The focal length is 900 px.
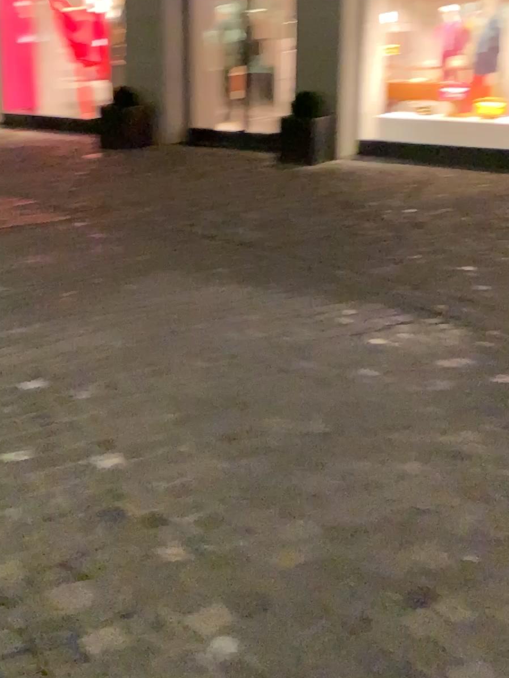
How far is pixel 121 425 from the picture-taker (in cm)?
313

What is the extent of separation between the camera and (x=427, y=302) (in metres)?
4.57

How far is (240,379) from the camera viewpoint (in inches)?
139

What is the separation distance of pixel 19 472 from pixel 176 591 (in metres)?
0.83

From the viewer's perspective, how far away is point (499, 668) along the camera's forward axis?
195cm

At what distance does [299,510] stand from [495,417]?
0.98m

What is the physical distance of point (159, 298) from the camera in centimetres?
458

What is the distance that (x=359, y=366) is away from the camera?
3678mm

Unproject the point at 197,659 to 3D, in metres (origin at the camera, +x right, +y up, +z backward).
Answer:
(-0.12, -0.68, -2.00)

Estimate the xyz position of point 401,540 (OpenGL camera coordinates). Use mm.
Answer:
(391, -533, -2415)

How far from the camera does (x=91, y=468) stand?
285 cm

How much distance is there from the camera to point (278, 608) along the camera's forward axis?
2148 millimetres

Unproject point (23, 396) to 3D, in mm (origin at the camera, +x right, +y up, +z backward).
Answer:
(-850, -208, -3393)

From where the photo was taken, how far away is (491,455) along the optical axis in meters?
2.90

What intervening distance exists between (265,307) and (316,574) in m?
2.31
